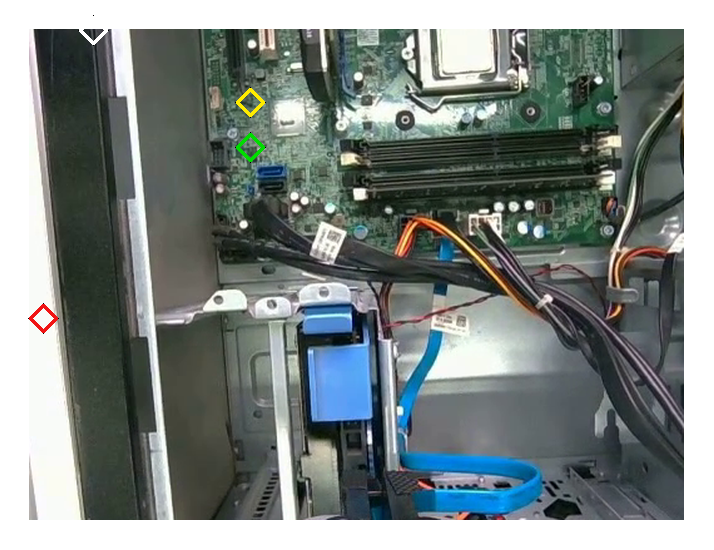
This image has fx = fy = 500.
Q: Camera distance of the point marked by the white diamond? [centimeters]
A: That's 15.3 cm.
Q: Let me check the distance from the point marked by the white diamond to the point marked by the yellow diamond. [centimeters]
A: 16.0 cm or so.
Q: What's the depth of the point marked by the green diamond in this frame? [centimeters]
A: Around 30.9 cm.
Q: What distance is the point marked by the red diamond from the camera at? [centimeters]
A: Depth: 33.4 cm.
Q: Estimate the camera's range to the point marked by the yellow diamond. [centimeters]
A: Estimated at 30.9 cm.
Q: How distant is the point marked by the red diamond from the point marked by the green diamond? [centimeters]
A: Roughly 18.8 cm in a straight line.
